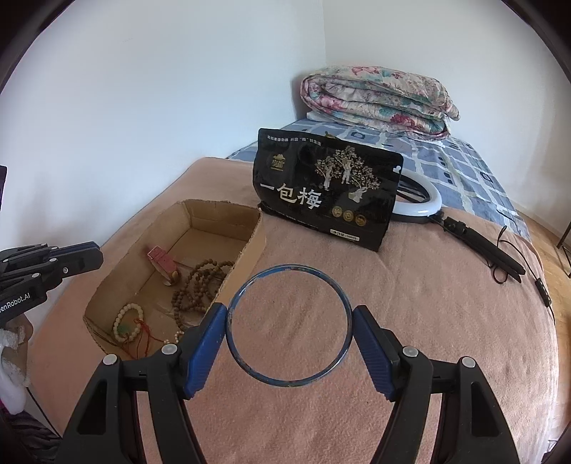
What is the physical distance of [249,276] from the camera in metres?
0.299

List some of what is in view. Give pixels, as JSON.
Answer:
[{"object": "blue bangle", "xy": [289, 325]}]

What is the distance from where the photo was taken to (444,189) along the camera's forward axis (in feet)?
1.576

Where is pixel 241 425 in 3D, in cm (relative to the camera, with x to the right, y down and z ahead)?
(-4.6, 17.8, 16.3)

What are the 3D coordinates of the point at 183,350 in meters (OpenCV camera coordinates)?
(-0.041, 0.041, 0.074)

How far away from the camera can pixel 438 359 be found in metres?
0.190

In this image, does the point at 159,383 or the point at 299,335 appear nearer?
the point at 159,383

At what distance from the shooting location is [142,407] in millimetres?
165

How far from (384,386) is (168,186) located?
24.20 inches

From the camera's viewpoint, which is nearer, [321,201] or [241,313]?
[241,313]

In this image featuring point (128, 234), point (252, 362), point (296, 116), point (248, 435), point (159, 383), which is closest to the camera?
point (159, 383)

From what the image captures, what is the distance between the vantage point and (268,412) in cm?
17.5

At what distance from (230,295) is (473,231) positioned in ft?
1.406

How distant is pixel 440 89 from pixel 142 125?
106.8 centimetres

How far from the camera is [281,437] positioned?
6.10 inches

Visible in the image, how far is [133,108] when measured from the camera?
32.8cm

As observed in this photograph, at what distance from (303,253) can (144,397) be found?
0.298 metres

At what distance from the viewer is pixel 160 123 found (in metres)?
0.415
